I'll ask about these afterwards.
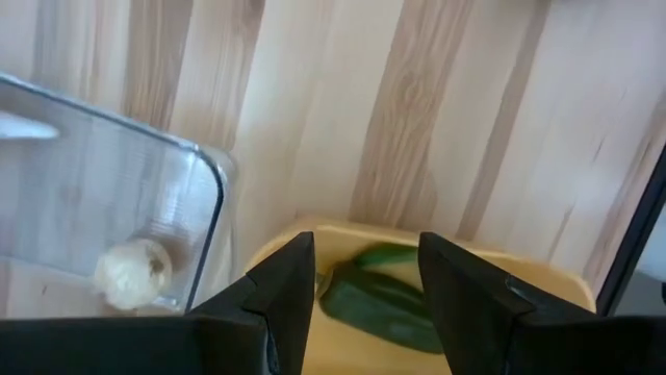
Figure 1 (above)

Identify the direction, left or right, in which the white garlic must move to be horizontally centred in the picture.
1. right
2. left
1
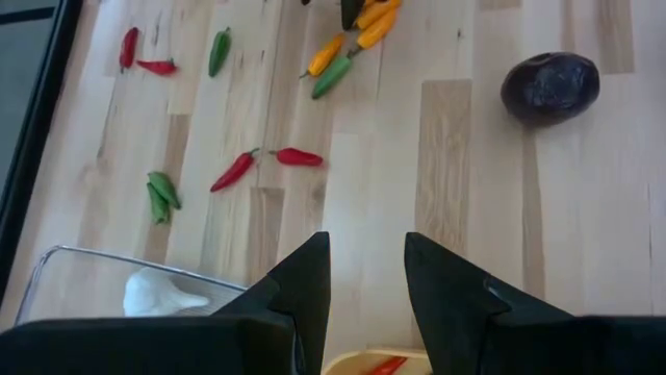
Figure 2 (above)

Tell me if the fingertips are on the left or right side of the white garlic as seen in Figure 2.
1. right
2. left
1
